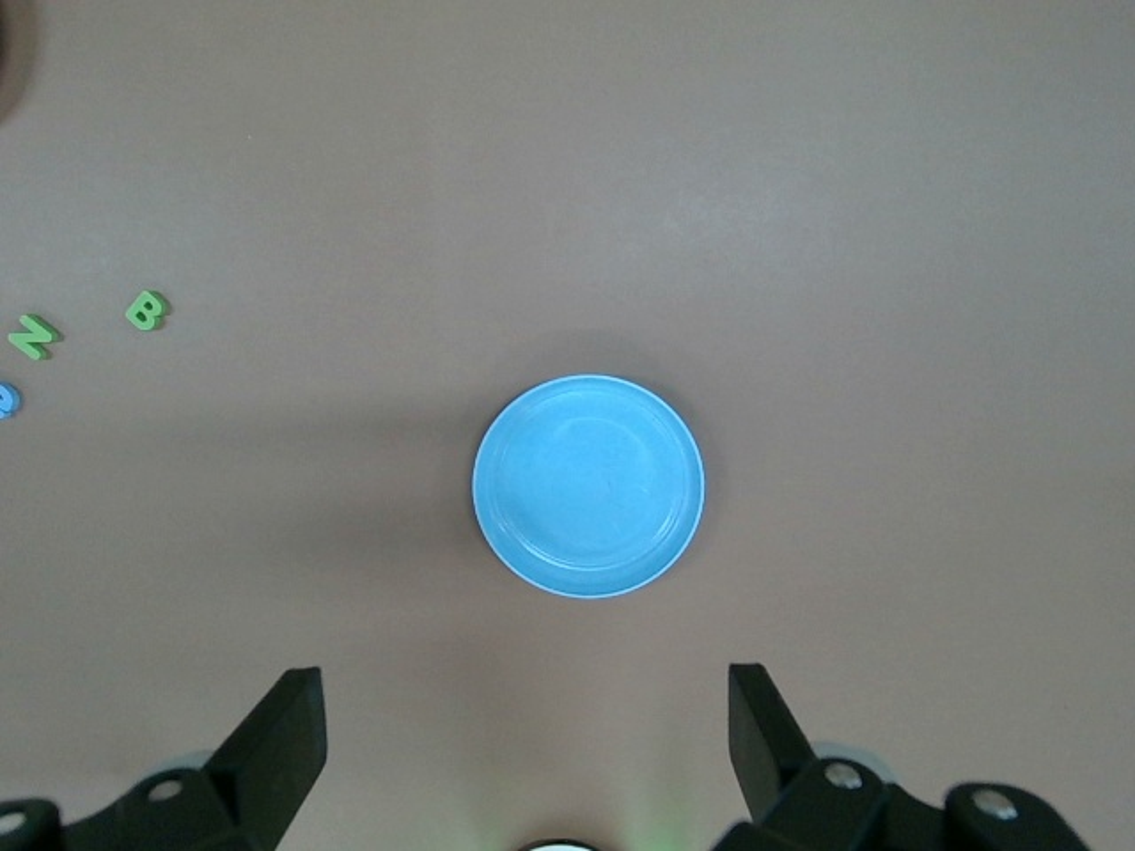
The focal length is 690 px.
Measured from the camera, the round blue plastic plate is 60.2 cm away.
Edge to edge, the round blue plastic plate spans 19.5 cm.
